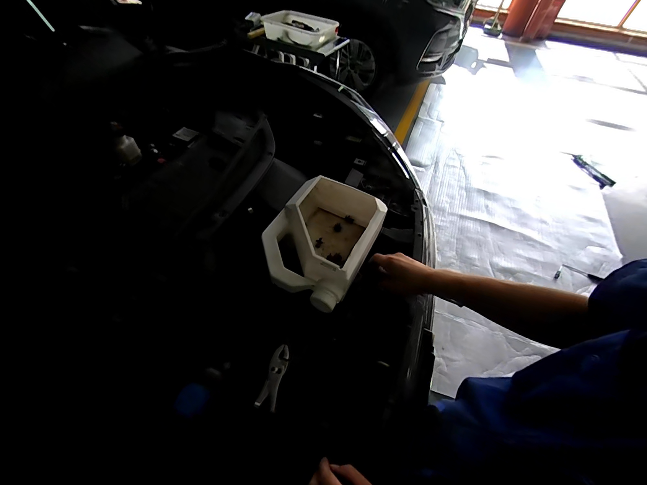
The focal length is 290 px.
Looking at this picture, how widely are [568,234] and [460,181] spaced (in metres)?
0.80

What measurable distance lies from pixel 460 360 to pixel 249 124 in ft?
4.59

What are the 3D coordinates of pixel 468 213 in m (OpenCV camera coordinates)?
(1.009, -0.205, 1.993)

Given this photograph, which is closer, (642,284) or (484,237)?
(642,284)

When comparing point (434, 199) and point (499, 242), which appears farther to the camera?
point (434, 199)

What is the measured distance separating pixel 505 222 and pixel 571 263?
0.45 meters

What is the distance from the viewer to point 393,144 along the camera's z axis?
0.93m

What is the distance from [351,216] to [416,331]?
302mm

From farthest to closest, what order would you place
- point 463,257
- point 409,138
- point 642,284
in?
1. point 409,138
2. point 463,257
3. point 642,284

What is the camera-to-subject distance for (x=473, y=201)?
2071mm

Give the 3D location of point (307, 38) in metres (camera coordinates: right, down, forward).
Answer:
(-0.100, -1.289, 1.805)

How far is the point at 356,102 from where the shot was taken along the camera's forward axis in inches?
37.61

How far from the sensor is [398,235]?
0.71m

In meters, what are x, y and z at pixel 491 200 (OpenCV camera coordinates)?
(1.243, -0.308, 2.113)

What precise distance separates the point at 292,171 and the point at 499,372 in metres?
1.39

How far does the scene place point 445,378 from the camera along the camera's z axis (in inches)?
51.82

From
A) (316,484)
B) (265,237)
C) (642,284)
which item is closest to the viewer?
(642,284)

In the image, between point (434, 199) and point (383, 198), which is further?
point (434, 199)

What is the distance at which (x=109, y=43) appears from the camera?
3.046 feet

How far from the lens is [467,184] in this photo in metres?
2.19

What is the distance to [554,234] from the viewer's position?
1.97 m

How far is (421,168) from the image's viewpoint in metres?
2.22

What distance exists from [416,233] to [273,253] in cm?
36.5
